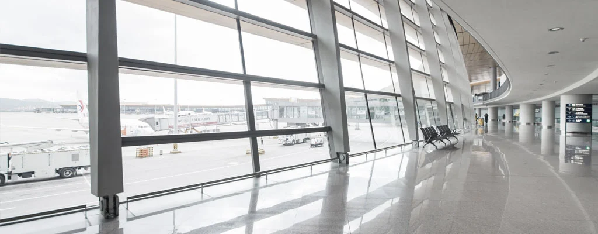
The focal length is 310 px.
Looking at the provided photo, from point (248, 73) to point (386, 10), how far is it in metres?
8.31

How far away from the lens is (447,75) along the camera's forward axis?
78.2 ft

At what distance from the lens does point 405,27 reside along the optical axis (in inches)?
652

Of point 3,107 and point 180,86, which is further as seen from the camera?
point 180,86

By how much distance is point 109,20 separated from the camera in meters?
4.02

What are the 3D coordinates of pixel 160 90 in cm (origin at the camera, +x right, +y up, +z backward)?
(-248, 48, -563)

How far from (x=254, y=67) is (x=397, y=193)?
413cm

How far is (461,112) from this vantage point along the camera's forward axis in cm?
2506

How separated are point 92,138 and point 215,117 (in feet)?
8.09

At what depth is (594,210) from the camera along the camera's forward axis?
4.11 meters

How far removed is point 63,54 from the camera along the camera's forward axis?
158 inches

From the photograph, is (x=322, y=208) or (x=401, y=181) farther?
(x=401, y=181)

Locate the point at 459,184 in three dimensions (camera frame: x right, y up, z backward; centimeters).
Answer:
(296, -124, -577)

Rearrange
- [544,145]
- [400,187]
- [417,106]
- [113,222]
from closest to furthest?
[113,222], [400,187], [544,145], [417,106]

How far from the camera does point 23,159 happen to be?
430cm

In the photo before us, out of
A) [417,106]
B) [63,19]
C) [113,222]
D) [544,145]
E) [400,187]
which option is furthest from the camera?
[417,106]

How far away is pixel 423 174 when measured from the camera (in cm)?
689

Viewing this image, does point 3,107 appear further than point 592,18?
No

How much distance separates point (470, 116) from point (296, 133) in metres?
28.4

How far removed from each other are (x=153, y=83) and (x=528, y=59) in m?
11.2

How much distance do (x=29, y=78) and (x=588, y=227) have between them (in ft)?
23.6

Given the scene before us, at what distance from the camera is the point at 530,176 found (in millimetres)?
6469

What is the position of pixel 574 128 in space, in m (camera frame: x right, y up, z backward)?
(19.66, -0.85, -22.36)
